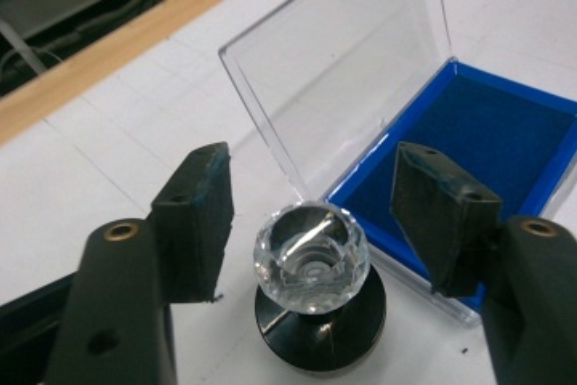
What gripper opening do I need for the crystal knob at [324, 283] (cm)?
Around 3.3 centimeters across.
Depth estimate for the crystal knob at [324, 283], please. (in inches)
About 3.9 inches.
